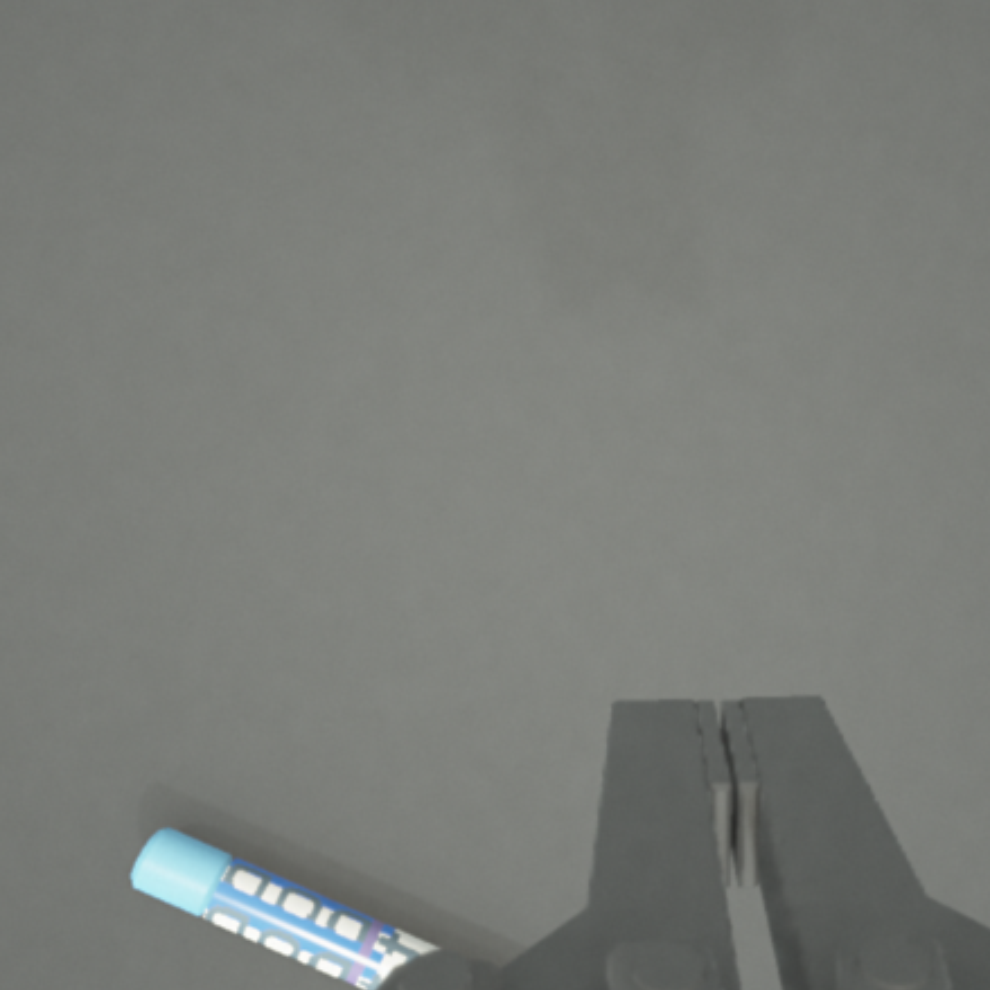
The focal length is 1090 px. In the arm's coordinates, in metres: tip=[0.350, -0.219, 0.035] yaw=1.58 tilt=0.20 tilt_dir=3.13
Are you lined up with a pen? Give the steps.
Pen: pixel (271, 909)
Where the gripper would land: (681, 629)
Error right in the picture: about -0.062 m
Error up in the picture: about -0.038 m
Picture right, in the arm's axes = (cos(yaw), sin(yaw)) = (cos(1.58), sin(1.58)) = (-0.009, 1.000)
Picture up, in the arm's axes = (-sin(yaw), cos(yaw)) = (-1.000, -0.009)
Move = error right * picture right + error up * picture up = -0.062 * (-0.009, 1.000) + (-0.038) * (-1.000, -0.009) = (0.039, -0.062) m
Target = tip + move = (0.350, -0.219) + (0.039, -0.062) = (0.389, -0.281) m
Length of the move = sqrt(0.039^2 + (-0.062)^2) = 0.073 m
Lined up (within 0.02 m)? 0.073 >= 0.02, so no
